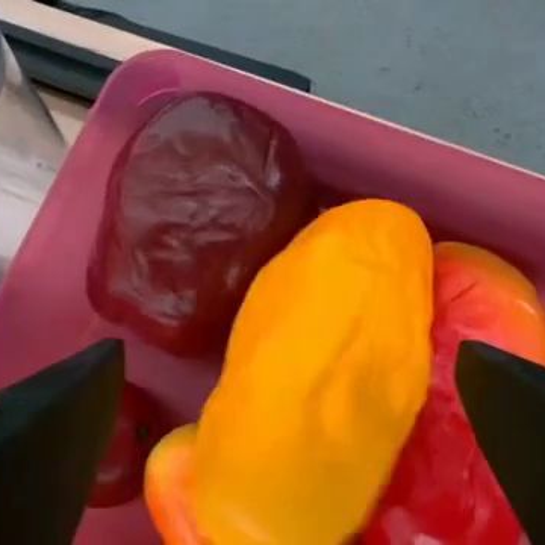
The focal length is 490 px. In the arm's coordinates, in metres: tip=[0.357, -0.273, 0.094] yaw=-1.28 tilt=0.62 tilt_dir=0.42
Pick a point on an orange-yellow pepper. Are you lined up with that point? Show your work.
Orange-yellow pepper: pixel (329, 364)
Going straight down, the gripper lands at: (292, 363)
Offset right in the picture ≈ 0.009 m
Offset up in the picture ≈ -0.001 m
Picture right, in the arm's axes = (cos(yaw), sin(yaw)) = (cos(-1.28), sin(-1.28)) = (0.287, -0.958)
Picture up, in the arm's axes = (-sin(yaw), cos(yaw)) = (0.958, 0.287)
Move = offset right * picture right + offset up * picture up = 0.009 * (0.287, -0.958) + (-0.001) * (0.958, 0.287) = (0.002, -0.009) m
New position = tip + move = (0.357, -0.273) + (0.002, -0.009) = (0.359, -0.282) m
Length of the move = sqrt(0.002^2 + (-0.009)^2) = 0.009 m
Lined up (within 0.02 m)? 0.009 < 0.02, so yes
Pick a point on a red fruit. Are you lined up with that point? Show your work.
Red fruit: pixel (448, 442)
Going straight down, the gripper lands at: (292, 363)
Offset right in the picture ≈ 0.045 m
Offset up in the picture ≈ -0.022 m
Picture right, in the arm's axes = (cos(yaw), sin(yaw)) = (cos(-1.28), sin(-1.28)) = (0.287, -0.958)
Picture up, in the arm's axes = (-sin(yaw), cos(yaw)) = (0.958, 0.287)
Move = offset right * picture right + offset up * picture up = 0.045 * (0.287, -0.958) + (-0.022) * (0.958, 0.287) = (-0.008, -0.049) m
New position = tip + move = (0.357, -0.273) + (-0.008, -0.049) = (0.349, -0.322) m
Length of the move = sqrt((-0.008)^2 + (-0.049)^2) = 0.050 m
Lined up (within 0.02 m)? 0.050 >= 0.02, so no
